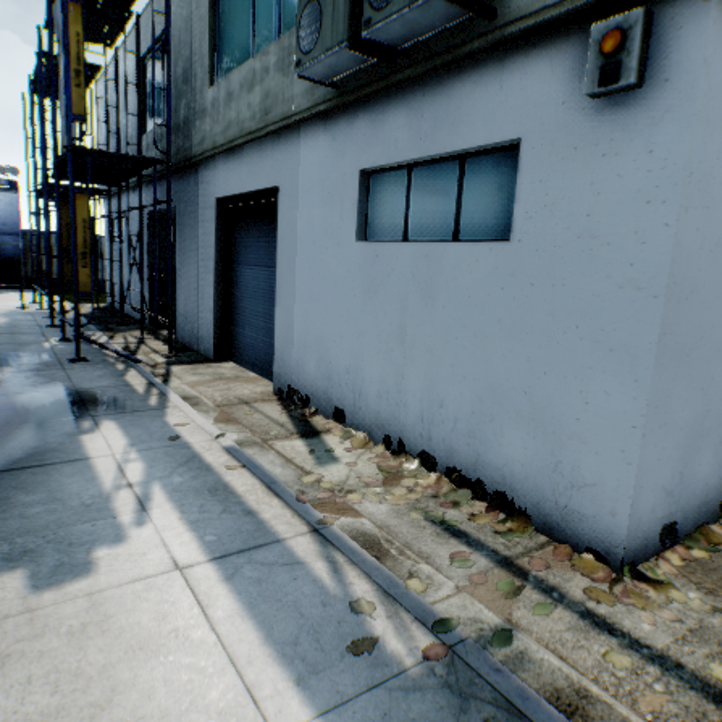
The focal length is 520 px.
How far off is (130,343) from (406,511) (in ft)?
38.9

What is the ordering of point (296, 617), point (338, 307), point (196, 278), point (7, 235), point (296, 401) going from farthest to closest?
point (7, 235) → point (196, 278) → point (296, 401) → point (338, 307) → point (296, 617)

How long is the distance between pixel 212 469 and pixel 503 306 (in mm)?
3991

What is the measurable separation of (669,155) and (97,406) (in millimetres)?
8666

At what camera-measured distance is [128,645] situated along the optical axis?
3509 mm

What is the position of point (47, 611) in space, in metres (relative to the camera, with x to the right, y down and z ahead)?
(-2.26, 1.81, 3.80)

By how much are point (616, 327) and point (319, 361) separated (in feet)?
17.2

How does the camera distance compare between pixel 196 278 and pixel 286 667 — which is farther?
pixel 196 278

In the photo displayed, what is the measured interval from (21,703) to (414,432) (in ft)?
15.6

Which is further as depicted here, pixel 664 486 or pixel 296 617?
pixel 664 486

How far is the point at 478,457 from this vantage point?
5.91 m

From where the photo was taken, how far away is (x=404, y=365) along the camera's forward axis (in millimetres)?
6923

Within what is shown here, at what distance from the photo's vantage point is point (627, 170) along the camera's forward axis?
14.2ft

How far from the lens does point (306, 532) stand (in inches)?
200

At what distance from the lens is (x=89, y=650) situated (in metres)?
3.45

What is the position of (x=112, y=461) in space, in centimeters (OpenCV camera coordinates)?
(-310, 125, 654)

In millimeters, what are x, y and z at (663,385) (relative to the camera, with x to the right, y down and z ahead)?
(2614, 208, 4411)

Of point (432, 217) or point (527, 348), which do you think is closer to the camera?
point (527, 348)

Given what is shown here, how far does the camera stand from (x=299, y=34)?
697cm

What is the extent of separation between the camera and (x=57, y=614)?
377cm

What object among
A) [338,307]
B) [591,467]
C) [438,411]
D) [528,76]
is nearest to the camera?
[591,467]

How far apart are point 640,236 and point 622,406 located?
1452mm

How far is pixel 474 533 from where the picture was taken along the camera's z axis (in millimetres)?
5212
